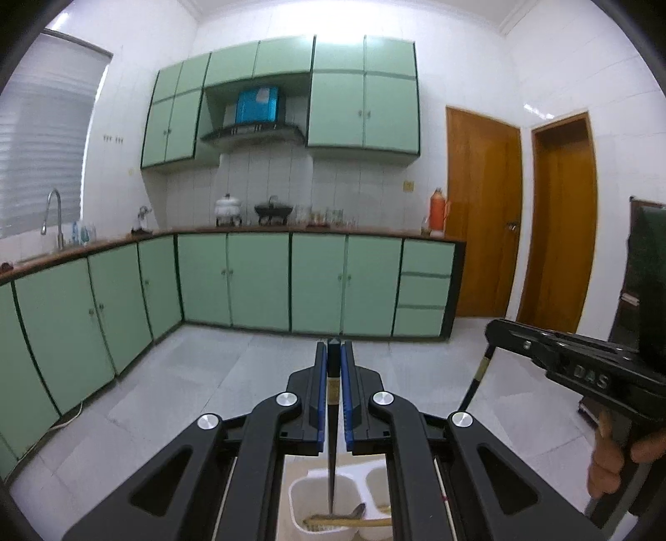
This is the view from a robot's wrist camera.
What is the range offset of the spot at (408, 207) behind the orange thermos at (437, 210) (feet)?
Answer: My estimate is 1.1 feet.
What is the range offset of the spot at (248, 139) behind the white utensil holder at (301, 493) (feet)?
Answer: My estimate is 4.7 feet.
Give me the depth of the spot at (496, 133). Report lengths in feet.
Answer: I'd estimate 5.6 feet.
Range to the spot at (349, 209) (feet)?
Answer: The spot at (349, 209) sits about 6.6 feet away.
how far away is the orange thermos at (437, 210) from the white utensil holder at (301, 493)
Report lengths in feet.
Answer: About 5.9 feet, straight-line.
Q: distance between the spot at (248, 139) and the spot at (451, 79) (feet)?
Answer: approx 6.3 feet
